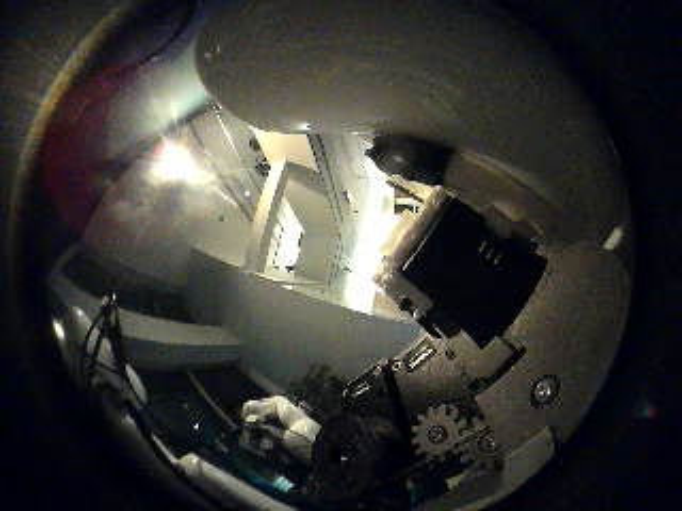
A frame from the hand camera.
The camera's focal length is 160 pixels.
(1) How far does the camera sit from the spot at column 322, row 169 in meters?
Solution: 3.00
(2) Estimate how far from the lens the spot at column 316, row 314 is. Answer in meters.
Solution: 2.13
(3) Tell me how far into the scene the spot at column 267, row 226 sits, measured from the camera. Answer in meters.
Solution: 2.67
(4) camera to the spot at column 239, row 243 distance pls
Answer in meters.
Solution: 3.72
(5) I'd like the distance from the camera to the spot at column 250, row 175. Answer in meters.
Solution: 3.44
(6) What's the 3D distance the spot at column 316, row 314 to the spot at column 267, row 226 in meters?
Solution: 1.70
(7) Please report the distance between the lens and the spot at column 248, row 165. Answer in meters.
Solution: 3.14
